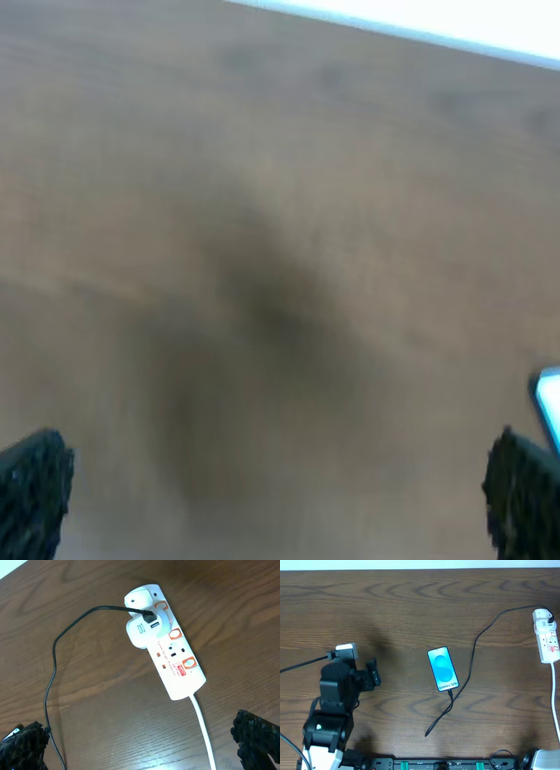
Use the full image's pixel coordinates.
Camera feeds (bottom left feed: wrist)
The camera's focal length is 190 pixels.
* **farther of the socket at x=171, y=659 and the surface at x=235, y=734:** The socket at x=171, y=659.
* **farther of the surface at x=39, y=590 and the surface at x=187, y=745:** The surface at x=39, y=590.
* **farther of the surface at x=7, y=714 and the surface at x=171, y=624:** The surface at x=7, y=714.
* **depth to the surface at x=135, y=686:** 354 millimeters.
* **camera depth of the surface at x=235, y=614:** 325 millimeters.
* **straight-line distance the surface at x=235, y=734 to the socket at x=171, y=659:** 225 millimeters.
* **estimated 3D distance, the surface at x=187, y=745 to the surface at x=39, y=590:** 444 millimeters.
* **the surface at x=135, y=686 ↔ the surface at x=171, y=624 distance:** 130 millimeters.
